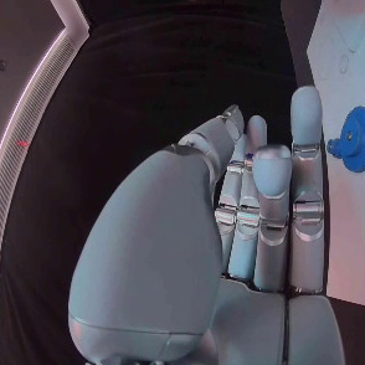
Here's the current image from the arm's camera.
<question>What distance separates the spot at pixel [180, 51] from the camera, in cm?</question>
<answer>89 cm from the camera.</answer>
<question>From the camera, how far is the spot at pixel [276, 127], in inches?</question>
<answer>Its depth is about 26 in.</answer>
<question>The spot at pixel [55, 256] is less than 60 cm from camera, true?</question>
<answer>No</answer>
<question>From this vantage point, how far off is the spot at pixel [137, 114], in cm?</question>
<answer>About 84 cm from the camera.</answer>
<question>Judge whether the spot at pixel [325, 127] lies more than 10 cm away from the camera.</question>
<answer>Yes</answer>
